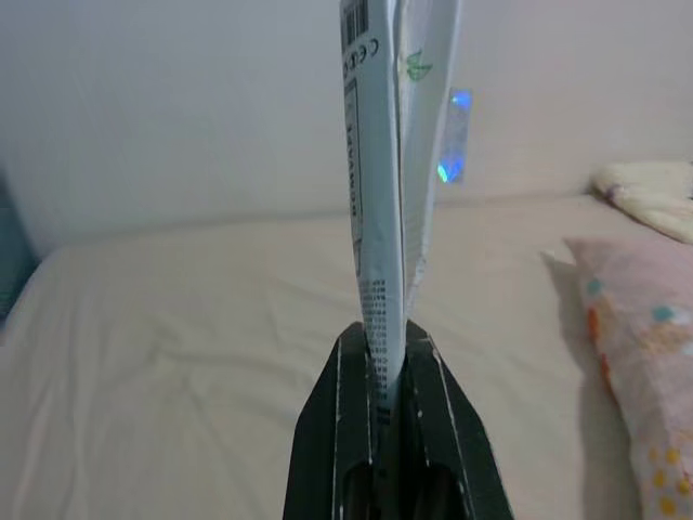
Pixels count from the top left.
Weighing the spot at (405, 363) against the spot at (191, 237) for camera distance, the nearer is the spot at (405, 363).
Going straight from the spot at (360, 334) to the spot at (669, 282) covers 65 cm.
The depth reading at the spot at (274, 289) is 72 cm.
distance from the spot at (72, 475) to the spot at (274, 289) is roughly 36 cm
